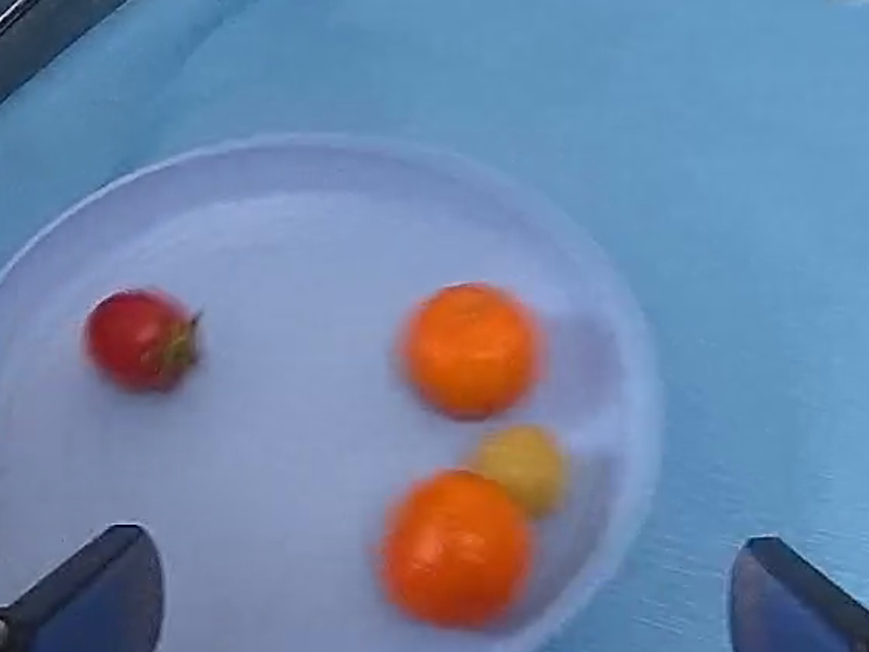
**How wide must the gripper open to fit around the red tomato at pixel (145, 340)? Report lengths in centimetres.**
I'd estimate 3.1 cm.

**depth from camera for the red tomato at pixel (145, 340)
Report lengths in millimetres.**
Roughly 307 mm.

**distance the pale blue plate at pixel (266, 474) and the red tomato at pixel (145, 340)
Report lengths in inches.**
approx 1.9 in

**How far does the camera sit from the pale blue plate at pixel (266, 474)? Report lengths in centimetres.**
Close to 30.6 cm.

